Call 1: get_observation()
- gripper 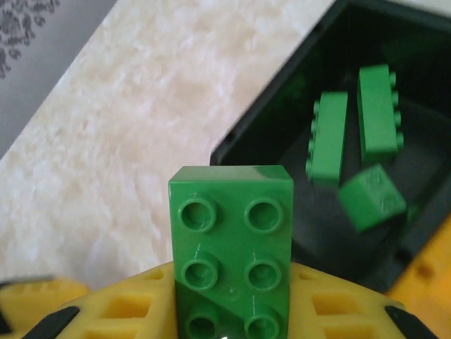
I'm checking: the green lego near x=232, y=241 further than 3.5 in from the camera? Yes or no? No.
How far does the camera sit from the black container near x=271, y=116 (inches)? About 7.4 in.
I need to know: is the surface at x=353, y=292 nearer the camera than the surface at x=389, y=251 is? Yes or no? Yes.
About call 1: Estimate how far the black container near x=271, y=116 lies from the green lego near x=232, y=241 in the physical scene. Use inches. About 5.2 in.
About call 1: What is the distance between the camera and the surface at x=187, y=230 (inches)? About 2.7 in.
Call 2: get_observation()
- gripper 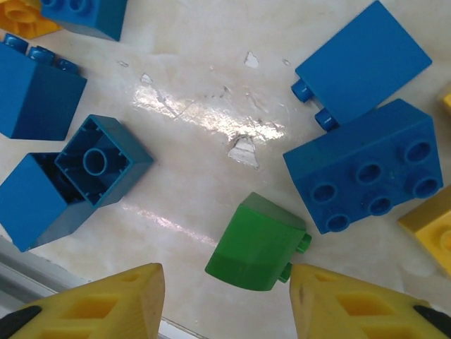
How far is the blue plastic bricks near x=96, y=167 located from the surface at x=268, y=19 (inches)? About 4.2 in.
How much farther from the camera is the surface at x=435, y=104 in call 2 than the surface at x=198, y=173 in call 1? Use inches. 1.4 in.
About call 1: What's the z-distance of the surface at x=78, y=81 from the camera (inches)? About 15.3 in.
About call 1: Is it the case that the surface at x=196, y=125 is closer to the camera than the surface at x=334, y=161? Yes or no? No.
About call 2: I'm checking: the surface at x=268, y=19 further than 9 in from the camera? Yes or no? No.
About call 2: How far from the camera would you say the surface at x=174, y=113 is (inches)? About 5.6 in.
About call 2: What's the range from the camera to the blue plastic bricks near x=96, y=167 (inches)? About 5.4 in.
